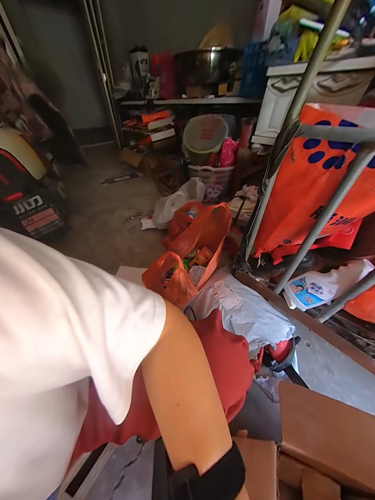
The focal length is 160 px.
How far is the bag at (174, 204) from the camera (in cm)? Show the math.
Opposite edges: (152, 222), (204, 183)
Actual span ≈ 40.4 cm
Span in the image = √((204 − 152)² + (222 − 183)²) = 65 px
Distance from the camera = focal length × actual span ÷ span in the image = 160 × 40.4 ÷ 65 = 99.4 cm
